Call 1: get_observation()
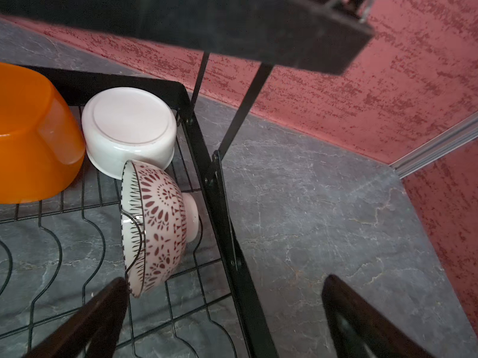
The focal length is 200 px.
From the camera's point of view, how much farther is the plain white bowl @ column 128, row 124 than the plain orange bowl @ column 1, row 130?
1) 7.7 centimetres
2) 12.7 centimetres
1) 7.7 centimetres
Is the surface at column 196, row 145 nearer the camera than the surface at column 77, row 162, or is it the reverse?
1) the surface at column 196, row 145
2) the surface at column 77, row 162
2) the surface at column 77, row 162
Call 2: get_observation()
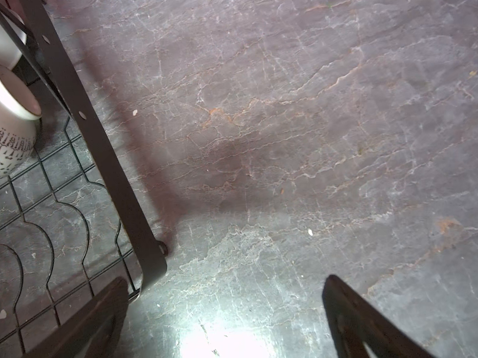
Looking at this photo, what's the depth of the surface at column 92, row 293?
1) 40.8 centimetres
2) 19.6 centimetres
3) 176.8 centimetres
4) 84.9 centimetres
2) 19.6 centimetres
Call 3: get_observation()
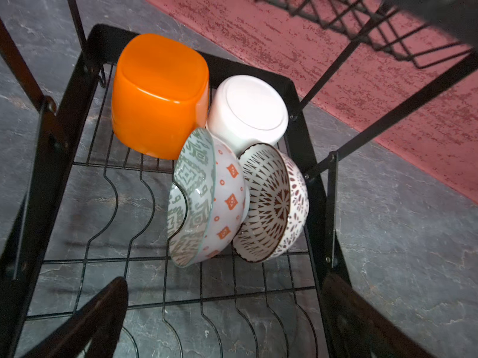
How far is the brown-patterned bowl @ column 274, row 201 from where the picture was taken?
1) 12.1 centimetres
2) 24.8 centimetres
2) 24.8 centimetres
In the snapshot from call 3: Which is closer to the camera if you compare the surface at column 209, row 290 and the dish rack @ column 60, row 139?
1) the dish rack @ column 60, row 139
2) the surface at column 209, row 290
1) the dish rack @ column 60, row 139
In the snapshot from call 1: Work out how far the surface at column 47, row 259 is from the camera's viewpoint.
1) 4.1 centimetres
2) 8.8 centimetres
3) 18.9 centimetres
3) 18.9 centimetres
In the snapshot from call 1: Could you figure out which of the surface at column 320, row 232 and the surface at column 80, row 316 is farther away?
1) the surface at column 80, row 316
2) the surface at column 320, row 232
2) the surface at column 320, row 232
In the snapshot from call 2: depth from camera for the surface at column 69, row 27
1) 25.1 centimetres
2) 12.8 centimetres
1) 25.1 centimetres
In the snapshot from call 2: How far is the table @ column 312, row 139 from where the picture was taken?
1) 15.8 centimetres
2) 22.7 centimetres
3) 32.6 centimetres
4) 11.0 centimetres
2) 22.7 centimetres
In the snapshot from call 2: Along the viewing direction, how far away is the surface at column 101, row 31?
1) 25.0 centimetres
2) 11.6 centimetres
1) 25.0 centimetres
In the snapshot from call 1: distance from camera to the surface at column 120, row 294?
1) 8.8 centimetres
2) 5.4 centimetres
1) 8.8 centimetres
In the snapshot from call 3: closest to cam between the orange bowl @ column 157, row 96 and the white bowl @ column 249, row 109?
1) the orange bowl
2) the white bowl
1) the orange bowl
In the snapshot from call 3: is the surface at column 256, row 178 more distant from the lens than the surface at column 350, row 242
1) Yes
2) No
2) No
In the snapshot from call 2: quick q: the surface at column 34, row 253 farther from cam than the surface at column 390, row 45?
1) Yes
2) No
2) No
